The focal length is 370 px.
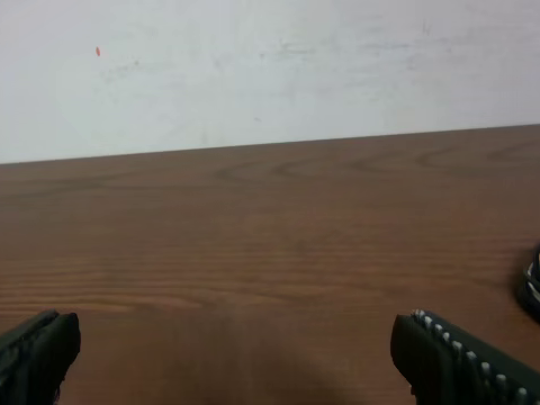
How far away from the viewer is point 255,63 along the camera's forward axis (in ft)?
1.81

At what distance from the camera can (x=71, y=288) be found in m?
0.34

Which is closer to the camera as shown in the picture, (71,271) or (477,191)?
(71,271)

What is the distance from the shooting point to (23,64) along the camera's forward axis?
0.52 m

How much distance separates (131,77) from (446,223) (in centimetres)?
47.7

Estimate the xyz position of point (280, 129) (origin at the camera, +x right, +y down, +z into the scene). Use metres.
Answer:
(0.016, -0.120, 0.610)

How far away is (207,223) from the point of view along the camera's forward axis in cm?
42.7

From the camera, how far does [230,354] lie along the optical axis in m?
0.28

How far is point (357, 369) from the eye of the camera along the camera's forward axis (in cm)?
26.6

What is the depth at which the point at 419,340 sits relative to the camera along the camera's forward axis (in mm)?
92

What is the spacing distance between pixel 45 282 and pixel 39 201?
7.31 inches

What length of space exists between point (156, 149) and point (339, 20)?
1.136ft

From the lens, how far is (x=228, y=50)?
0.54 meters

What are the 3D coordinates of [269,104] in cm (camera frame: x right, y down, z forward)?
(-0.3, -15.8, 58.7)

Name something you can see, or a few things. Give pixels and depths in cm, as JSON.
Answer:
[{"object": "plain white wall", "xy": [235, 68], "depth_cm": 55.4}]

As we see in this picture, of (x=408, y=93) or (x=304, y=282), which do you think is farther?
(x=408, y=93)

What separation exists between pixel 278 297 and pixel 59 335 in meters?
0.25

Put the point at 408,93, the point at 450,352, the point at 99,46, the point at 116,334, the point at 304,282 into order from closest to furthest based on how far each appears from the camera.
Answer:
the point at 450,352 < the point at 116,334 < the point at 304,282 < the point at 99,46 < the point at 408,93
